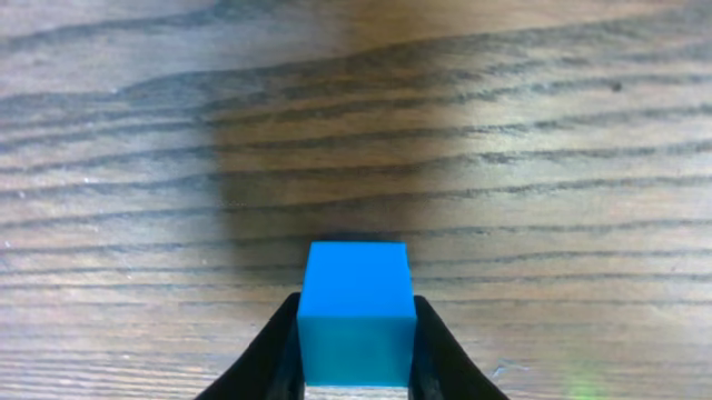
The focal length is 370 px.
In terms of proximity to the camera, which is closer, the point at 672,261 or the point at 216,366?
the point at 672,261

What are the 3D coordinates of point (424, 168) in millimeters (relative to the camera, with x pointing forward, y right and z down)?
(87, 17, -8)

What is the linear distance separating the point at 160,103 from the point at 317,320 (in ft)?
0.195

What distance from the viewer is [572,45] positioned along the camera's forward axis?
7.2 centimetres

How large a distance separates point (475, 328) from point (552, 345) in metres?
0.027

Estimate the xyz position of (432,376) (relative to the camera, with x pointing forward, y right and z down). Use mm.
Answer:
(64, 14, 31)

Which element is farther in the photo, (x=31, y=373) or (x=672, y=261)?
(x=31, y=373)

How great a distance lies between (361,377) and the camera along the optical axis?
8.2cm

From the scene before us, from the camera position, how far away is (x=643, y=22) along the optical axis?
0.229 ft

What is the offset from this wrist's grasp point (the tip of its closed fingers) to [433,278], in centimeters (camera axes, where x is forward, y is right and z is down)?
(0.6, 2.2, -0.9)

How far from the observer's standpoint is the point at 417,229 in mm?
96

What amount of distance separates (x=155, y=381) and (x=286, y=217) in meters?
0.096

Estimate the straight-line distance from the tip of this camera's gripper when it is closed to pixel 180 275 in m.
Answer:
0.054

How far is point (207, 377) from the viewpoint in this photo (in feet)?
0.441

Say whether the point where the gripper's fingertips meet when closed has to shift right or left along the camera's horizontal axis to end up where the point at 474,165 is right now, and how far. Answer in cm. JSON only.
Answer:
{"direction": "right", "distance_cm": 2.8}

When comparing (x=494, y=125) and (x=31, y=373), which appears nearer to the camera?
(x=494, y=125)

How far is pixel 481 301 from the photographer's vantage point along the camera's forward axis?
109 millimetres

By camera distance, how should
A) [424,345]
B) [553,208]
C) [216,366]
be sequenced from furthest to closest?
[216,366], [553,208], [424,345]

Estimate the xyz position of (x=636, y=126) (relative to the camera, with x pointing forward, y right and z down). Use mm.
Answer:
(80, 63, -17)

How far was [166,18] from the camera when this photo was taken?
0.073 meters

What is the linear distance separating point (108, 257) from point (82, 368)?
0.061m

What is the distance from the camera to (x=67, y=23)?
0.242 ft

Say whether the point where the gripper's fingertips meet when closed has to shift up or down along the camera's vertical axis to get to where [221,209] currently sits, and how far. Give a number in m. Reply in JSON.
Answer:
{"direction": "up", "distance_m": 0.029}

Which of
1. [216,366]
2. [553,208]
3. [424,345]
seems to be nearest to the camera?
[424,345]

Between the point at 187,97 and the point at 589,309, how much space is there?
0.409ft

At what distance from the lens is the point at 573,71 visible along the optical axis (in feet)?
0.245
